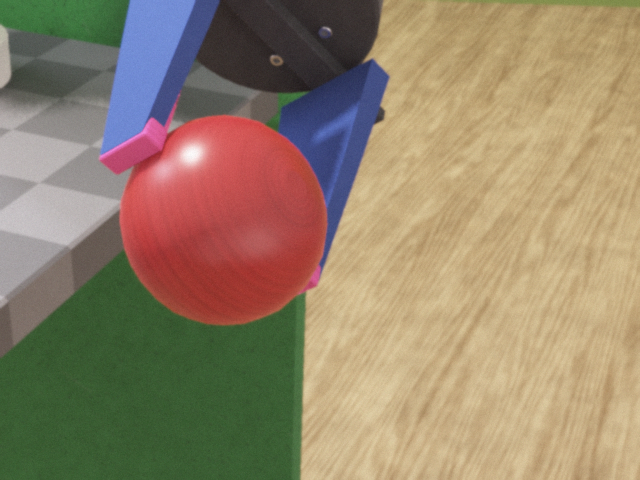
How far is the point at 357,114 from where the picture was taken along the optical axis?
1.367ft

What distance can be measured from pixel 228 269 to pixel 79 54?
1.830 ft

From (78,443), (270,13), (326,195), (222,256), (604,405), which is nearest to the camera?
(222,256)

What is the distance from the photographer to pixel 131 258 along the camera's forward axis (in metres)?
0.350

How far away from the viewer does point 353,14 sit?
0.427m

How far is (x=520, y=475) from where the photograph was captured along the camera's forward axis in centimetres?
171.3

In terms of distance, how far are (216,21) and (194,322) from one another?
0.568 meters

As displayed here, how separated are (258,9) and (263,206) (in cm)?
11.2

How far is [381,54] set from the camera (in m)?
3.155

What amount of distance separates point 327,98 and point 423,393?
1.474 m

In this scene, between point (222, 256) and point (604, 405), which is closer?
point (222, 256)

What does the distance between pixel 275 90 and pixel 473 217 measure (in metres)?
1.951

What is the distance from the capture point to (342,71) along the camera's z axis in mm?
443

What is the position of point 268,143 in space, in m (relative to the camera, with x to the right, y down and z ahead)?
(-0.014, -0.027, 0.347)

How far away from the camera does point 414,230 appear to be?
7.646 feet

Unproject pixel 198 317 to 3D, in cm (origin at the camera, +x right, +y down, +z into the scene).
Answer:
(-3.5, 2.2, 35.2)

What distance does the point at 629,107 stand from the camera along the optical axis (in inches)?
114.00

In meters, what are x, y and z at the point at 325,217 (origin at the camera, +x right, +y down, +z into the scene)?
(0.002, -0.007, 0.360)

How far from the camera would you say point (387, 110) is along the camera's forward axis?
2835 mm

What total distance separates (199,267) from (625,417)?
5.247ft

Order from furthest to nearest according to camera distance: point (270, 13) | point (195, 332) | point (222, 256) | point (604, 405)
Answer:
1. point (604, 405)
2. point (195, 332)
3. point (270, 13)
4. point (222, 256)

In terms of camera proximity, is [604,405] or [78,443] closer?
[78,443]

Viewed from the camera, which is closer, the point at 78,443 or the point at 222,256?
the point at 222,256
